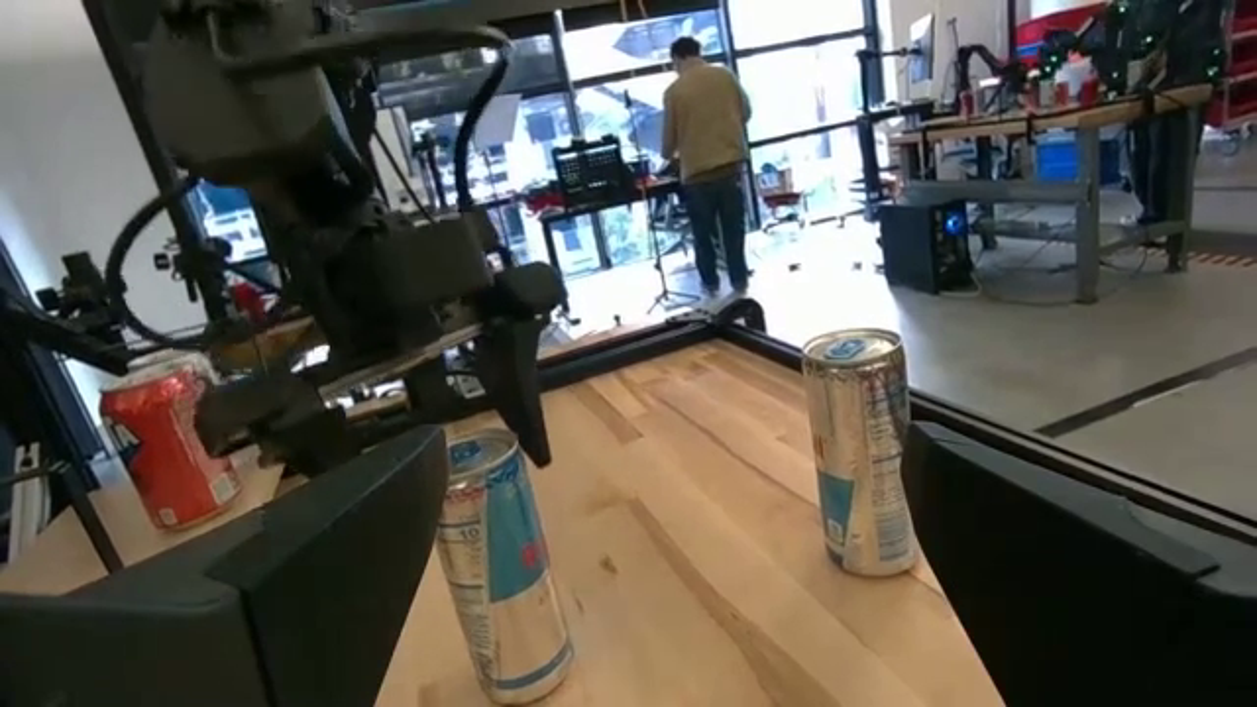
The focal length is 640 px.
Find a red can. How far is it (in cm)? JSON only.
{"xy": [185, 482], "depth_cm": 49.6}
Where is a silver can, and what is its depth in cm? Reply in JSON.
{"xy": [853, 360], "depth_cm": 32.6}
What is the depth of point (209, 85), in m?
0.223
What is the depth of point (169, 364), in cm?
49.9
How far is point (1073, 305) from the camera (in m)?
2.888
